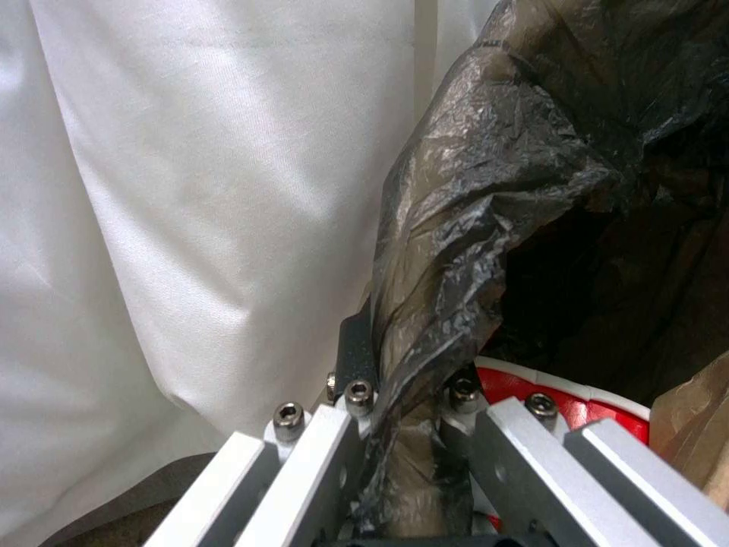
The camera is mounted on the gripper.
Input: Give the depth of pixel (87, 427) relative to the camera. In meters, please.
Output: 0.222
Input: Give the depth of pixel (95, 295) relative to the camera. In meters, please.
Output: 0.190
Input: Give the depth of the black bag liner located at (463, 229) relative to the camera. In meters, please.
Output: 0.095
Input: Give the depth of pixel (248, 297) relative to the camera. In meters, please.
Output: 0.148
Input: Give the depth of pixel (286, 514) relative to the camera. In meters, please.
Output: 0.069
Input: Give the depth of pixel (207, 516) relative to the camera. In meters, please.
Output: 0.069
